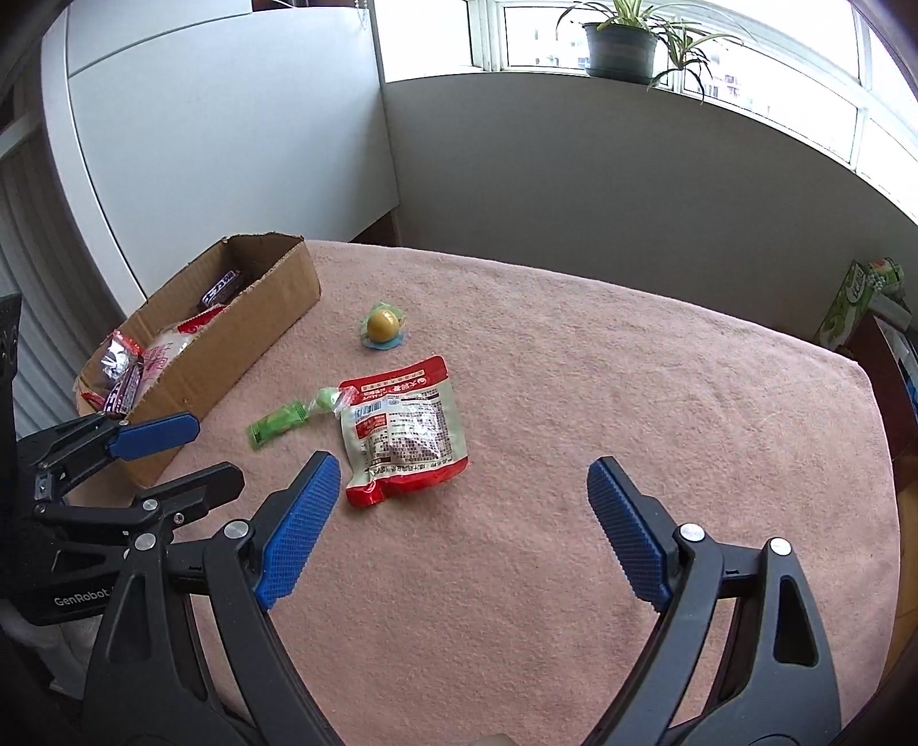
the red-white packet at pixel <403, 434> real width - 72 mm
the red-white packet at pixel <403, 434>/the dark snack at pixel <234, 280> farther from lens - the dark snack
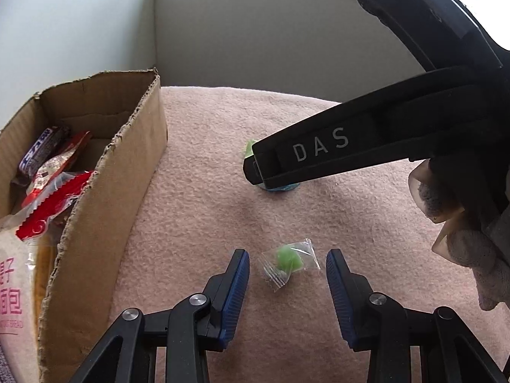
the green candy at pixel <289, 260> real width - 13 mm
